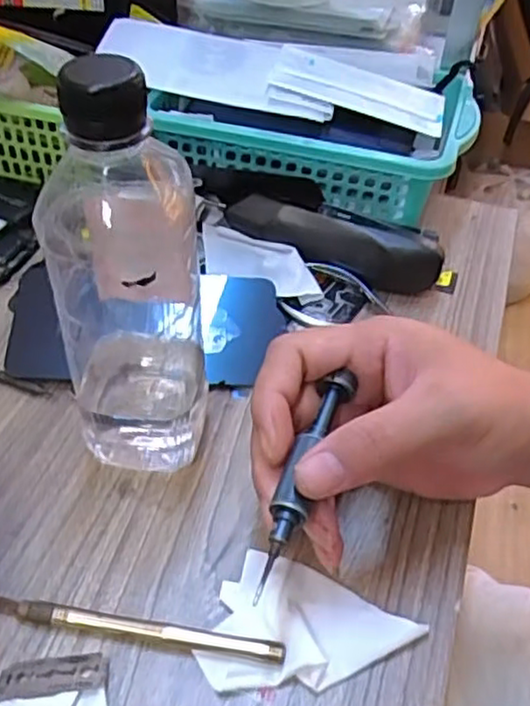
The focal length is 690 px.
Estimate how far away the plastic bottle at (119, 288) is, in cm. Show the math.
Opposite edges: (104, 54), (130, 469)
Real size ≈ 18.2 cm
Size in the image = √((130 - 104)² + (469 - 54)²) = 416 px
Distance from the camera = focal length · real size / size in the image = 690 · 18.2 / 416 = 30.2 cm
